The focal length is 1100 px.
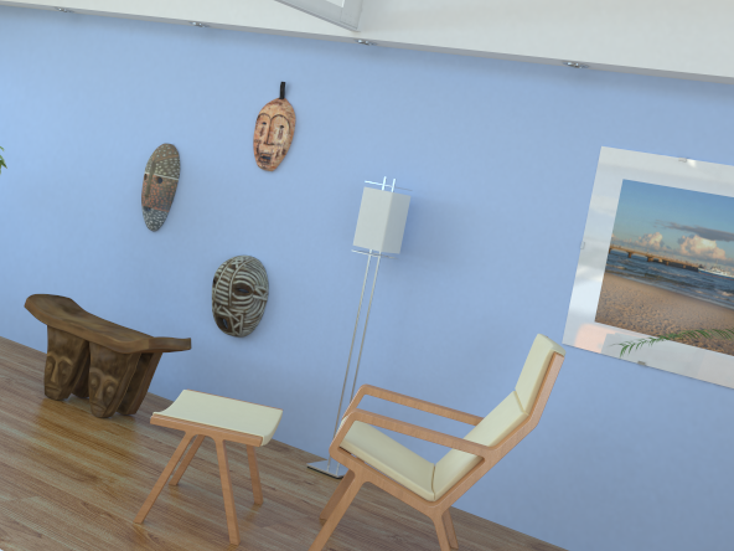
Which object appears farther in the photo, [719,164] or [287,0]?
[287,0]

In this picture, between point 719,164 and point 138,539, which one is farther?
point 719,164

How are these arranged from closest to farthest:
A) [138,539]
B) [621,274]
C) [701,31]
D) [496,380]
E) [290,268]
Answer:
[138,539] < [701,31] < [621,274] < [496,380] < [290,268]

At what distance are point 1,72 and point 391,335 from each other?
11.9 feet

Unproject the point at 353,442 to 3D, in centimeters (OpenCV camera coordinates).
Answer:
(-5, 66, 441)

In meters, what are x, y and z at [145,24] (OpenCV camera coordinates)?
(-1.38, -1.56, 6.76)

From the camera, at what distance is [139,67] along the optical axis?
677 cm

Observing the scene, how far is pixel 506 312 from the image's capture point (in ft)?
17.5

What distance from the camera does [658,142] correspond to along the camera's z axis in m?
4.96

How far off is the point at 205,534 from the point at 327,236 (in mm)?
2032

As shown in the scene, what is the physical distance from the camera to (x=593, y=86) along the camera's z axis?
5.14m

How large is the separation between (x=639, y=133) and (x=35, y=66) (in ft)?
13.9

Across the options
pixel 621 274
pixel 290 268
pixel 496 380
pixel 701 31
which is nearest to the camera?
pixel 701 31

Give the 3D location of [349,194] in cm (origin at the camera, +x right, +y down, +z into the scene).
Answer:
(-10, -44, 587)

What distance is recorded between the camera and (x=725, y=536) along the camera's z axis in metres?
4.75

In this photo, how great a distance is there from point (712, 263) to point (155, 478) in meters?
2.63

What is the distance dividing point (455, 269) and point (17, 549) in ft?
8.30

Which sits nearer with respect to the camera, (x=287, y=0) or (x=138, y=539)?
(x=138, y=539)

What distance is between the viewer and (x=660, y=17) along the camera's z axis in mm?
4765

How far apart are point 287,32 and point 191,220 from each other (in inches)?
49.9

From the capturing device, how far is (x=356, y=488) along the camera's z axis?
4.26 meters

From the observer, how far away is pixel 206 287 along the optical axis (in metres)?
6.39

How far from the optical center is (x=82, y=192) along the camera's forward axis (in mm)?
6998
